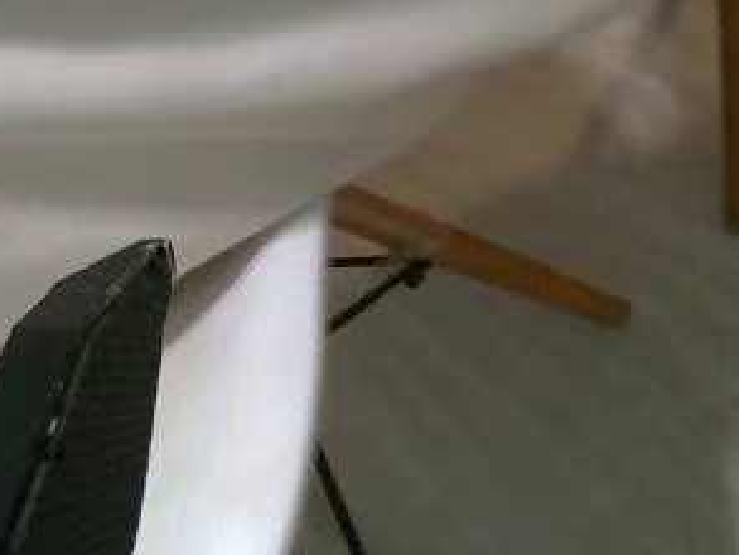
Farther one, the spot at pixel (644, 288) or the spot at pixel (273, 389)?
The spot at pixel (644, 288)
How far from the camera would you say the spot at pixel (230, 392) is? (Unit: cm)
Roughly 29.8 cm
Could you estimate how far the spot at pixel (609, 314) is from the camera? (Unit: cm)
Roughly 82.7 cm
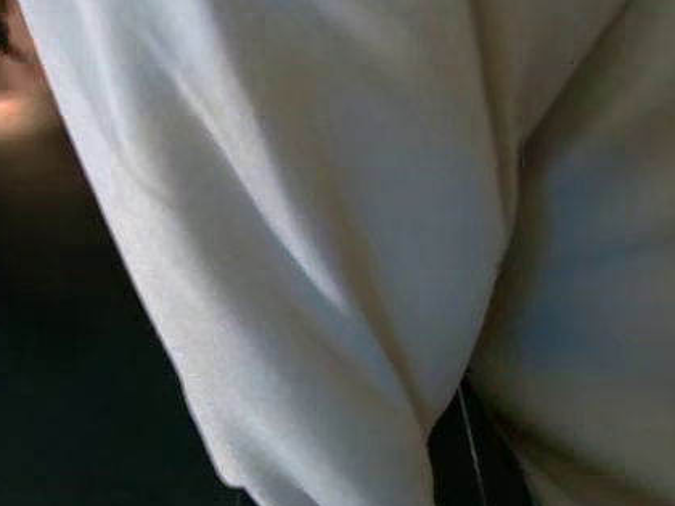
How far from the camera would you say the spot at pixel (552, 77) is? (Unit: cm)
Roughly 7.2 cm
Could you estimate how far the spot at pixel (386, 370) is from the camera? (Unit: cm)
Roughly 6.6 cm
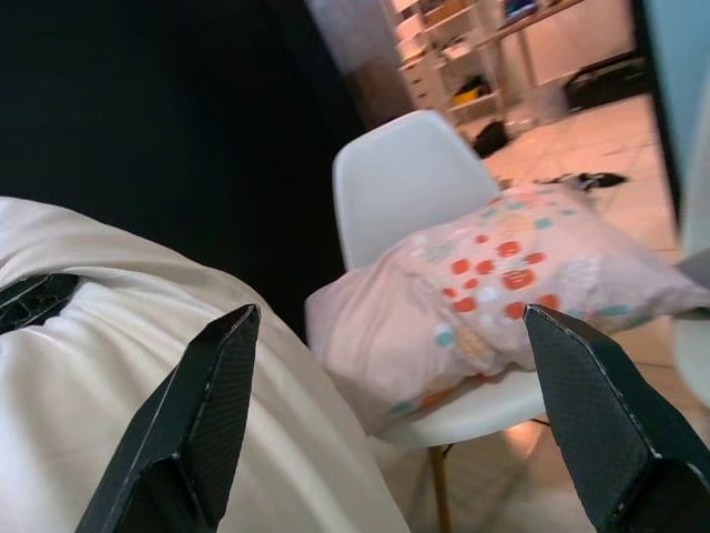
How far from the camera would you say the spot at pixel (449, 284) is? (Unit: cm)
Roughly 75.0 cm
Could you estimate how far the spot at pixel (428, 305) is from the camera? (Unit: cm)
Roughly 74.6 cm
